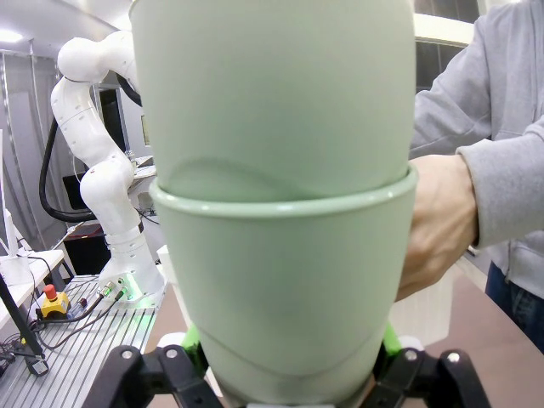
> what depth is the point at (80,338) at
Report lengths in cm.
around 65.7 centimeters
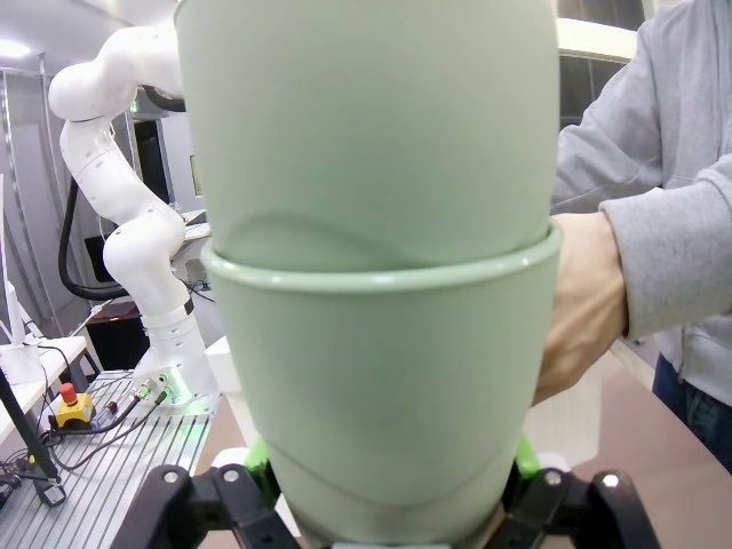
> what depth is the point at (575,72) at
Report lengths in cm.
around 519.9 centimeters
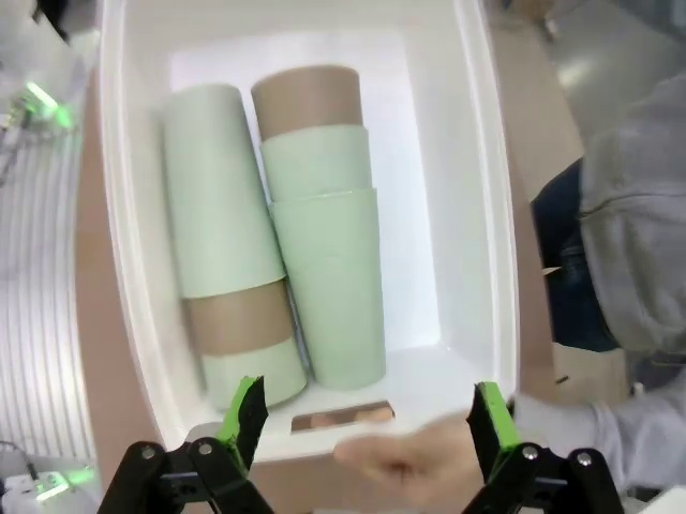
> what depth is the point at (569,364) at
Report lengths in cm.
around 140.5 centimeters
